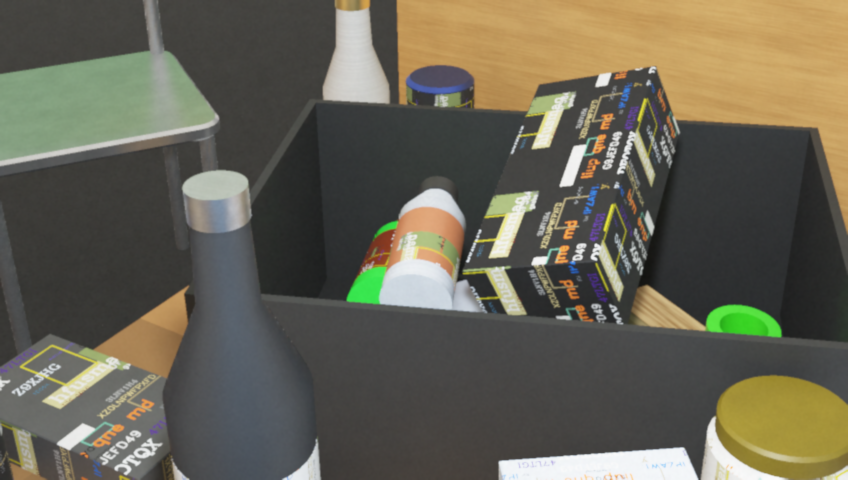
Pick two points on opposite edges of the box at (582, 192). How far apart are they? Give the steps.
Real size ≈ 10.8 cm
Endpoints: (503, 171), (657, 212)
Size in pixels = √((657 - 503)² + (212 - 171)²) = 159 px
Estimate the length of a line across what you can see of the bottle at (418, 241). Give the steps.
Real size ≈ 4.7 cm
Endpoints: (394, 237), (461, 248)
Size in pixels = √((461 - 394)² + (248 - 237)²) = 68 px
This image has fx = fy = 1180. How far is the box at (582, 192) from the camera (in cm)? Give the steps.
Distance = focal length · real size / size in pixels = 1180 · 10.8 / 159 = 80.2 cm
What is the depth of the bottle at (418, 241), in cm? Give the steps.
Distance = focal length · real size / size in pixels = 1180 · 4.7 / 68 = 81.6 cm
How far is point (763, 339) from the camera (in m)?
0.661
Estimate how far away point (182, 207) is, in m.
2.592
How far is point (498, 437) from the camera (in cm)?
72.4
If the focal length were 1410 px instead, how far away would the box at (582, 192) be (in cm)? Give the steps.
Distance = focal length · real size / size in pixels = 1410 · 10.8 / 159 = 95.8 cm
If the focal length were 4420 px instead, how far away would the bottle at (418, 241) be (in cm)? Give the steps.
Distance = focal length · real size / size in pixels = 4420 · 4.7 / 68 = 305.5 cm
